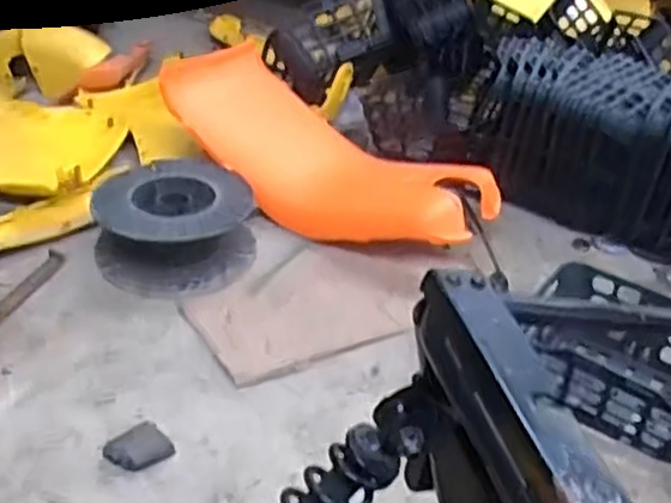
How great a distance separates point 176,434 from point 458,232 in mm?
576

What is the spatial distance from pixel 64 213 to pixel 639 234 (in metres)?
1.04

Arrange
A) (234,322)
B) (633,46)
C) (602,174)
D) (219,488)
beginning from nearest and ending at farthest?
(219,488) → (234,322) → (602,174) → (633,46)

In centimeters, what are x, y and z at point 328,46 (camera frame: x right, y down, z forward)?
(-1.4, -44.9, 179.5)

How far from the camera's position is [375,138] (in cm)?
175.7

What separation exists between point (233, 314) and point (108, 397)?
247mm

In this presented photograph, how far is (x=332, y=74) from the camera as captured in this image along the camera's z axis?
5.984 feet

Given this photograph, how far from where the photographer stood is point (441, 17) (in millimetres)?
1848

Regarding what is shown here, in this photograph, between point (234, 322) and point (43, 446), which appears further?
point (234, 322)

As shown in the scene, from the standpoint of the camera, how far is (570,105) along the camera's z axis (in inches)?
58.20

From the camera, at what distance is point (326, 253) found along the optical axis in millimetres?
1422

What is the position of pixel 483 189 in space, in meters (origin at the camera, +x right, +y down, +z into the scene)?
(0.268, -0.112, 1.475)

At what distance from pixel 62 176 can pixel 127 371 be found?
18.29 inches

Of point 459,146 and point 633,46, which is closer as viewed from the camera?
point 459,146

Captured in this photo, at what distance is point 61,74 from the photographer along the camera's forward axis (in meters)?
1.86

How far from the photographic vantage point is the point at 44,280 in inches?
51.99

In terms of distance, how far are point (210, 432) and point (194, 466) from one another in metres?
0.06

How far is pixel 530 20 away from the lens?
6.857 ft

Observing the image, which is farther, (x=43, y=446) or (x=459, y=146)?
(x=459, y=146)

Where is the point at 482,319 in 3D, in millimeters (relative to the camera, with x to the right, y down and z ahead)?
(76, 35, 423)

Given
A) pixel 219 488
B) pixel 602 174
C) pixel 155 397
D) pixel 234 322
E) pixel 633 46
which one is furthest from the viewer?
pixel 633 46

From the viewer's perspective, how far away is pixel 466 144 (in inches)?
63.49

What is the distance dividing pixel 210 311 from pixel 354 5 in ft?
2.97
